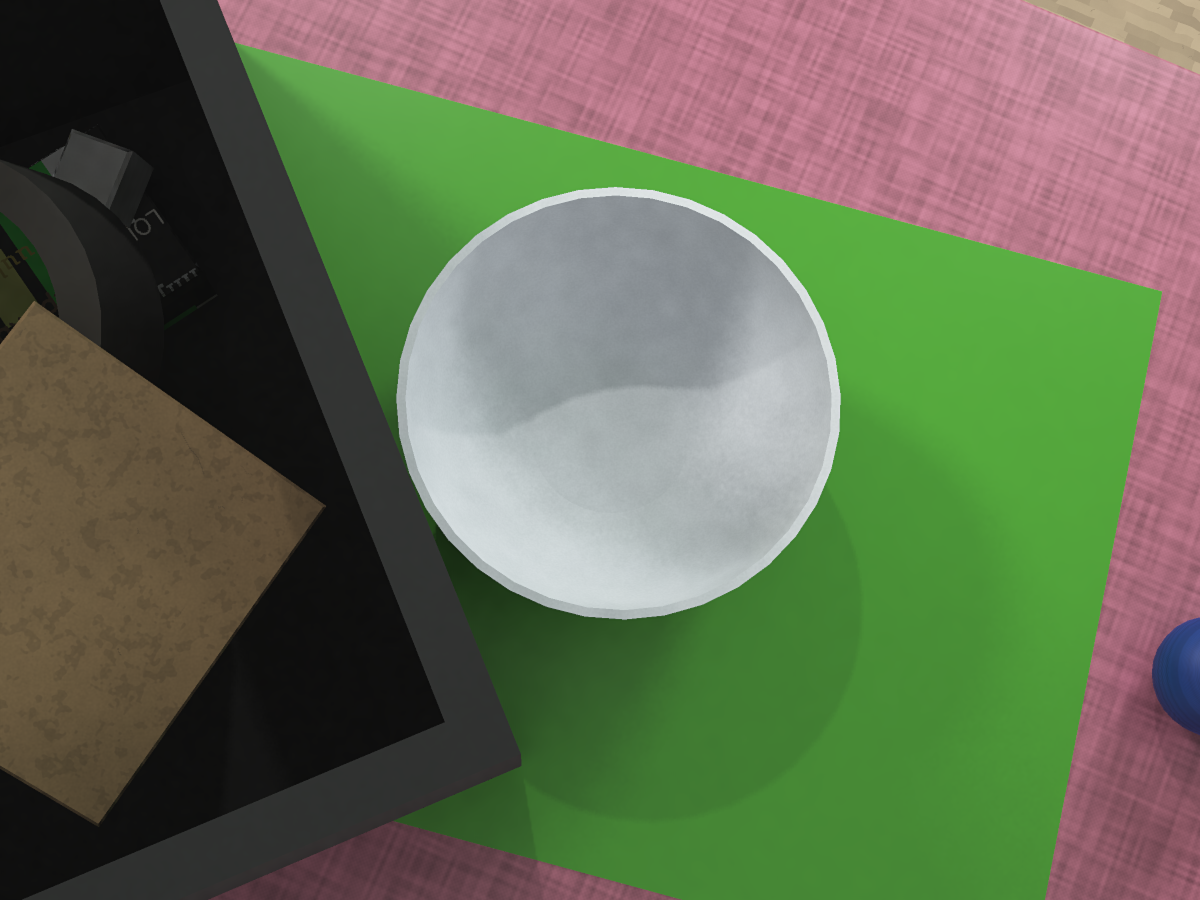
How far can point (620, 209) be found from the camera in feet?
1.766

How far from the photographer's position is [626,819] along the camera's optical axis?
54.6cm

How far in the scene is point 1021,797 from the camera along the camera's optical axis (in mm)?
554

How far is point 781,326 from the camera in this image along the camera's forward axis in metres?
0.544

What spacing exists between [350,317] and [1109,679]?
310mm

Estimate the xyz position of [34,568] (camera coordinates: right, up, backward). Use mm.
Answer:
(-141, -30, -386)

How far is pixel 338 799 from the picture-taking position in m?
0.329

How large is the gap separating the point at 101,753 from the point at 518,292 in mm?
234

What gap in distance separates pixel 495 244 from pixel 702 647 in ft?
0.531

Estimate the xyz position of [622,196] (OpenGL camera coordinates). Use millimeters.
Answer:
(8, 87, -530)

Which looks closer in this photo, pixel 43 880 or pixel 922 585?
pixel 43 880

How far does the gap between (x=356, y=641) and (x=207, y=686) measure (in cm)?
5.4

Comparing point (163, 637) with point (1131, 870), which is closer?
point (163, 637)

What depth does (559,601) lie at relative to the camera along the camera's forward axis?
49.9 centimetres

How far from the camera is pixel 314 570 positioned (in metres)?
0.556

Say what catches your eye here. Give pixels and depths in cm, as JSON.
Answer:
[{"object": "block", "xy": [105, 173], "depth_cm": 52.7}]

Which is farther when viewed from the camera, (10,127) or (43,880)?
(10,127)

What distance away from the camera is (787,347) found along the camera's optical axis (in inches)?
21.48
